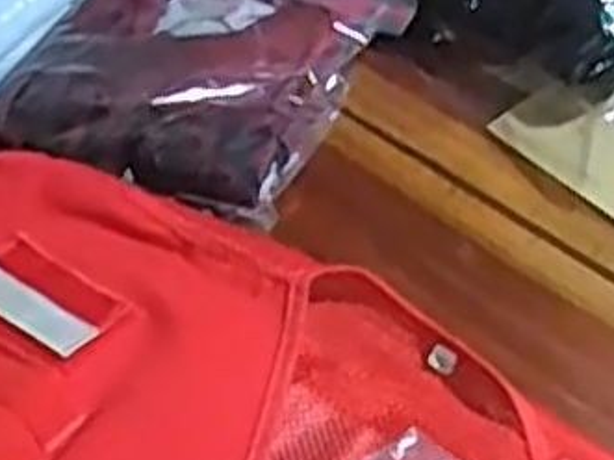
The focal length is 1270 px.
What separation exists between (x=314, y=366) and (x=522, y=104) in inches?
10.14

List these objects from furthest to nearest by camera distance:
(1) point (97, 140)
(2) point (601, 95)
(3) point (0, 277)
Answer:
1. (2) point (601, 95)
2. (1) point (97, 140)
3. (3) point (0, 277)

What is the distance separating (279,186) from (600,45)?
19.9 cm

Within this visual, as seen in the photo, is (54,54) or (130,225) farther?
(54,54)

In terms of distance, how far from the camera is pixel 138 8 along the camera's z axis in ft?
2.447

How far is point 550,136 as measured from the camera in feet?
2.484

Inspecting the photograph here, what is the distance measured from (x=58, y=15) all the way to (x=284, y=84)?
14.2 cm

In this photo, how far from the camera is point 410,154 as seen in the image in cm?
73.6

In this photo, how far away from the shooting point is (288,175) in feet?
2.318

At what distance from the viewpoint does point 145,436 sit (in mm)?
532

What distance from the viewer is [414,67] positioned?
2.568 ft

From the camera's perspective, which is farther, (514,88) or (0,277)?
(514,88)

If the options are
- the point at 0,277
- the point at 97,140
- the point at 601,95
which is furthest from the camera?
the point at 601,95

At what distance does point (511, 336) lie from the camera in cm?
66.2

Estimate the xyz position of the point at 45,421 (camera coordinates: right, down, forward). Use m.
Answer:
(-0.108, 0.080, 0.519)

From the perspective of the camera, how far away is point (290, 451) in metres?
0.550

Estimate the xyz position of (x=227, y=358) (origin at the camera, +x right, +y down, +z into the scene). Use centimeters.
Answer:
(-3.6, 5.8, 56.9)

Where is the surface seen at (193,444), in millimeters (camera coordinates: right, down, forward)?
(-48, 91, 536)

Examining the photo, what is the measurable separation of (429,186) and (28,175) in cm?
23.9

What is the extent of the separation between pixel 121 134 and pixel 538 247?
23.6 cm

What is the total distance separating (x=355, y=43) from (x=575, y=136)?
139 millimetres

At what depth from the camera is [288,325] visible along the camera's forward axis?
23.35 inches

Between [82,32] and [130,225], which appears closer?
[130,225]
